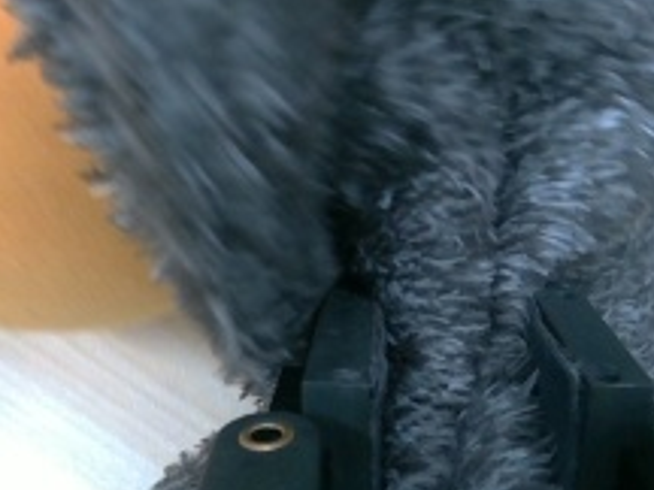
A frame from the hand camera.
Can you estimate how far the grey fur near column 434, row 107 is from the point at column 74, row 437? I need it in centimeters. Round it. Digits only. 12
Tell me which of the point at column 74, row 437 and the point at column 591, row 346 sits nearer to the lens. point at column 591, row 346
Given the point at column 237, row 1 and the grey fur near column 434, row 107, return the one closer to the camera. point at column 237, row 1
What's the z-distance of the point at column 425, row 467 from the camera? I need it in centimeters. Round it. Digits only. 9
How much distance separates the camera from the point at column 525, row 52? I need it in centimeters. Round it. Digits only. 10
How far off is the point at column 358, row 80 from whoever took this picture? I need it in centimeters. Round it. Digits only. 9
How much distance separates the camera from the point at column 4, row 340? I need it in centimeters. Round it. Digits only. 16
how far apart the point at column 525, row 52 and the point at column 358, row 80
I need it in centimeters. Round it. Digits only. 3
